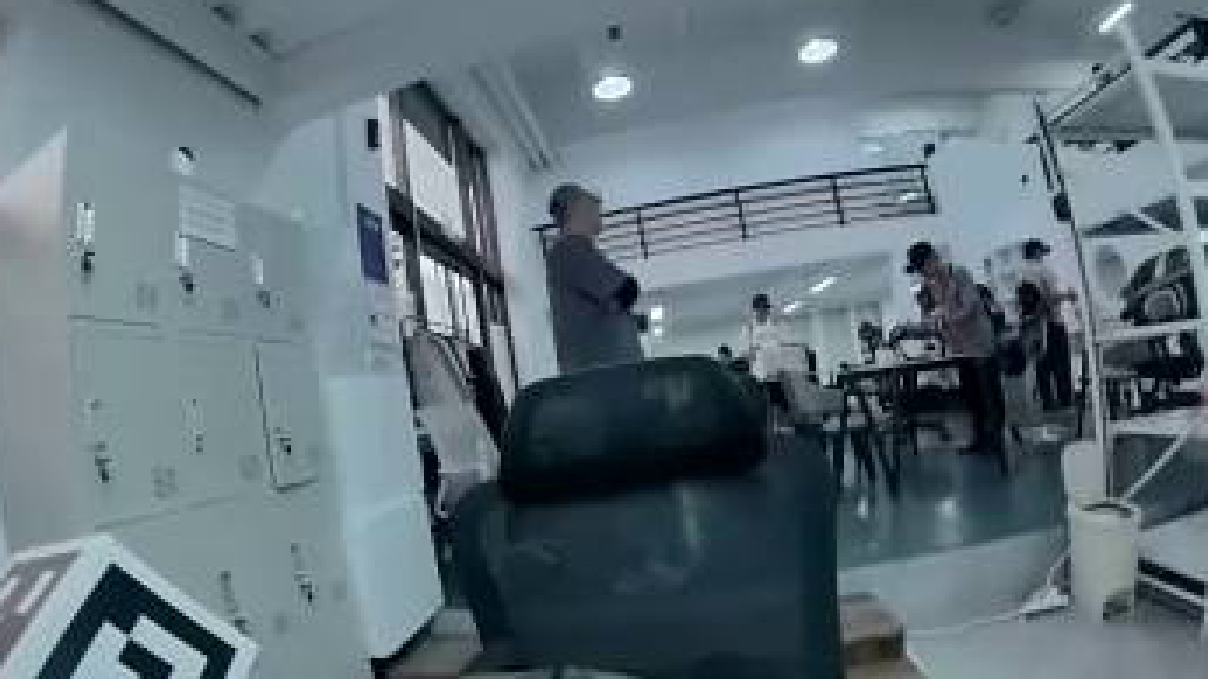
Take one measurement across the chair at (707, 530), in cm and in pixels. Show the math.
Physical size ~ 47.9 cm
Edges: (485, 486), (835, 556)
Size in the image = sqrt((835 - 485)**2 + (556 - 486)**2) = 357 px
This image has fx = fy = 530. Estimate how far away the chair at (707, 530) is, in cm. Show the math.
Distance = focal length * physical size / size in the image = 530 * 47.9 / 357 = 71.1 cm
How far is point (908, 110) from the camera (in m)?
4.47
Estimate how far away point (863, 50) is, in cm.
426.4
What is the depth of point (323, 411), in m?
1.71
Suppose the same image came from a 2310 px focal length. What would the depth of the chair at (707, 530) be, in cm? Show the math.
Distance = focal length * physical size / size in the image = 2310 * 47.9 / 357 = 309.9 cm
